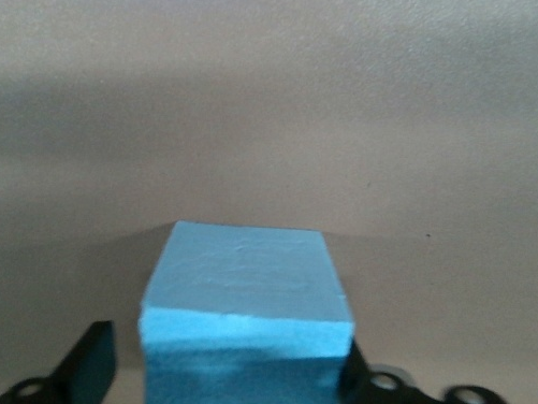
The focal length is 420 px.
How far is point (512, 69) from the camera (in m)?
0.153
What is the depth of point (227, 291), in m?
0.123
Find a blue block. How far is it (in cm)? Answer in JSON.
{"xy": [248, 328], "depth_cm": 11.5}
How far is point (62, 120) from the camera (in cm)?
15.7
